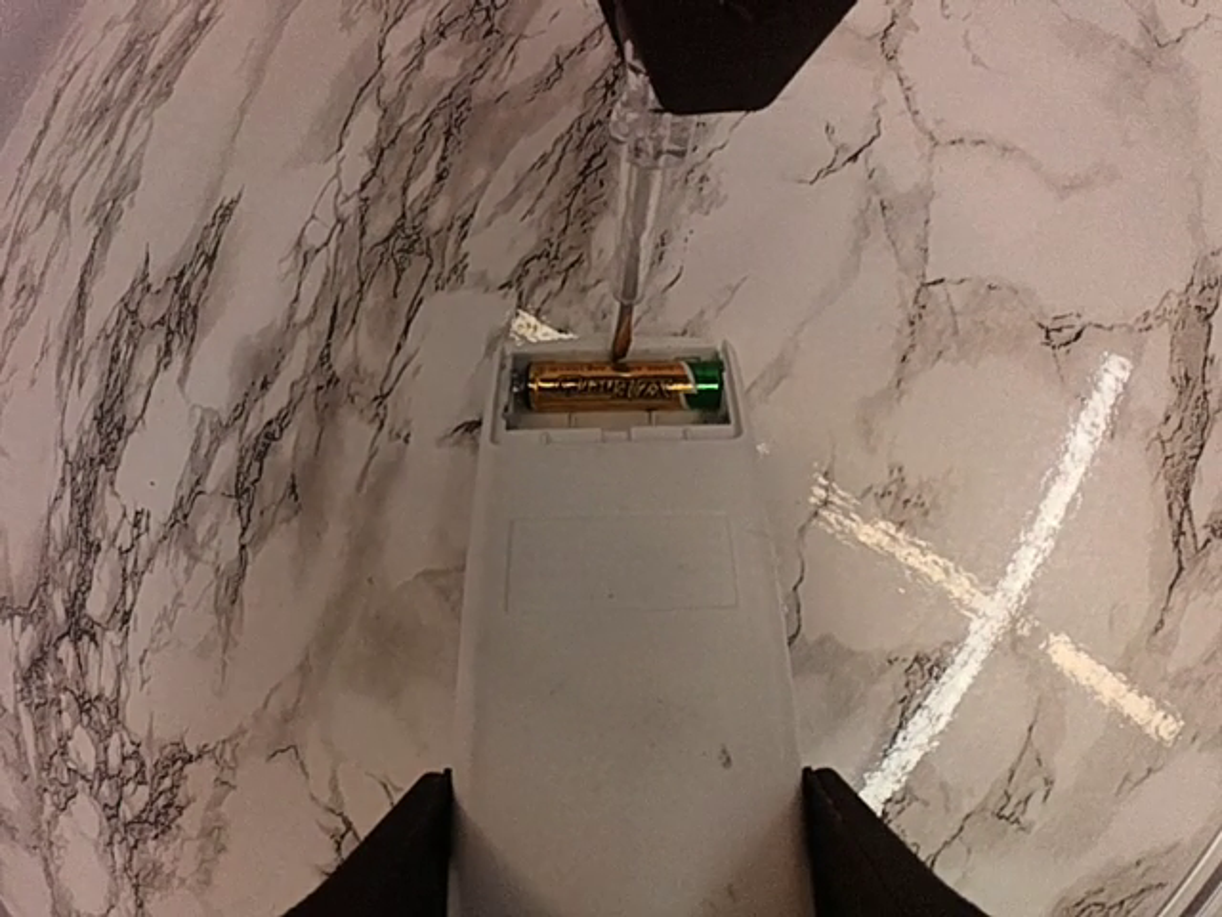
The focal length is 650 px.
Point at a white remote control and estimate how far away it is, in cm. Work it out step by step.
Pixel: (621, 650)
Endpoints: (463, 626), (783, 626)
Span in the image = 783 - 463 = 320 px
Real span ≈ 5.0 cm
Depth = focal length * real span / span in the image = 650 * 5.0 / 320 = 10.2 cm
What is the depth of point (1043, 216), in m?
0.133
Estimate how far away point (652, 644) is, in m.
0.095
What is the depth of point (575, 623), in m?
0.097
